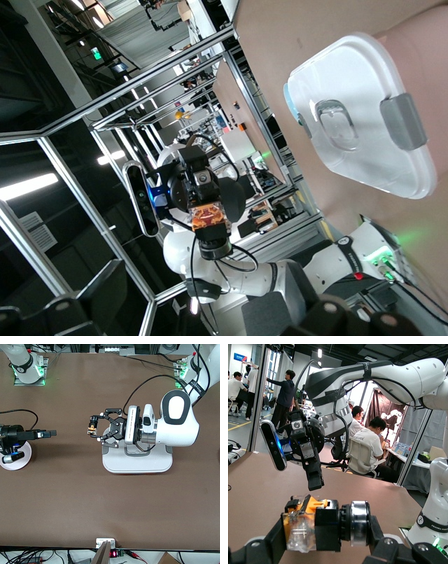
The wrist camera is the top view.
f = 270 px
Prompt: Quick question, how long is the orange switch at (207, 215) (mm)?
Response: Roughly 37 mm at its longest.

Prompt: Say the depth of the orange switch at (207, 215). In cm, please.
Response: Roughly 31.5 cm.

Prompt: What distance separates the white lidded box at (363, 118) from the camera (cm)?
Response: Its depth is about 37.8 cm.

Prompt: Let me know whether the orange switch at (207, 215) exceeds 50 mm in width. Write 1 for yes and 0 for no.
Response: 0

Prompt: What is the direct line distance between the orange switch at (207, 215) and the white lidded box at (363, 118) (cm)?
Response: ~25.5 cm

